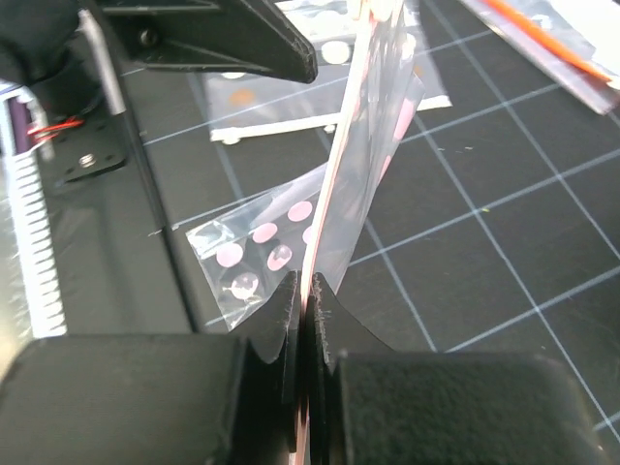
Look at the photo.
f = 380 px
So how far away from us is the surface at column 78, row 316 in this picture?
approx. 0.337 meters
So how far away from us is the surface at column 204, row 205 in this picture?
approx. 0.381 meters
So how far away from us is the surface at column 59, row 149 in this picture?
approx. 0.391 meters
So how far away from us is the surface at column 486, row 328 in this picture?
approx. 0.345 meters
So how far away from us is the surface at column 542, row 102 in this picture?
approx. 0.437 meters
